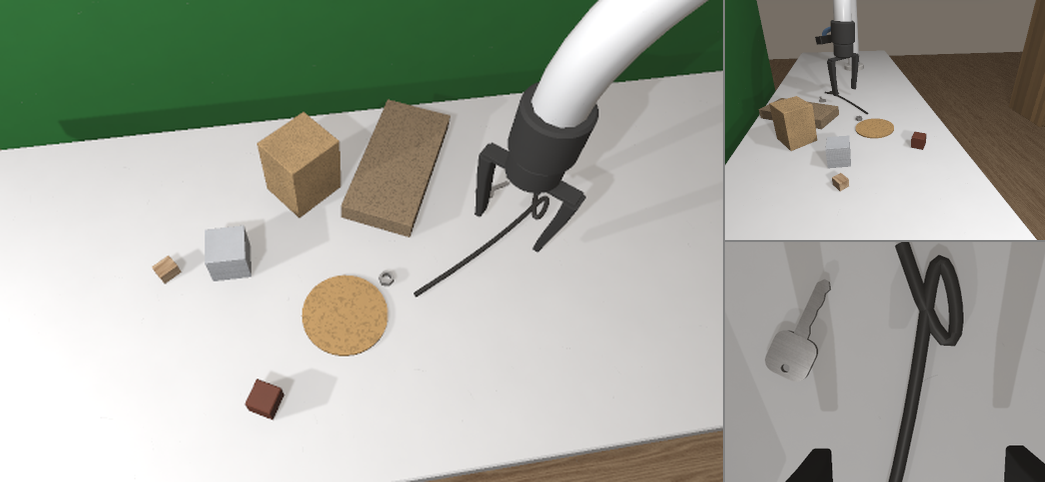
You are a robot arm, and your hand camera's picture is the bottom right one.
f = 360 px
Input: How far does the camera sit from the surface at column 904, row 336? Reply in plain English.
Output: Looking through the camera, the surface at column 904, row 336 is about 0.17 metres away.
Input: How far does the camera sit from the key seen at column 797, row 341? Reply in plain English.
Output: Looking through the camera, the key seen at column 797, row 341 is about 0.17 metres away.
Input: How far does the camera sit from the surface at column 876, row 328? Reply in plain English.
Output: Looking through the camera, the surface at column 876, row 328 is about 0.17 metres away.
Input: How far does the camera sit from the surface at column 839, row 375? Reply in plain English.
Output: Looking through the camera, the surface at column 839, row 375 is about 0.17 metres away.
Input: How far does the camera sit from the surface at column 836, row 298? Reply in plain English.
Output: Looking through the camera, the surface at column 836, row 298 is about 0.17 metres away.
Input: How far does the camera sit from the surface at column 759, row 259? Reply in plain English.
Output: Looking through the camera, the surface at column 759, row 259 is about 0.17 metres away.
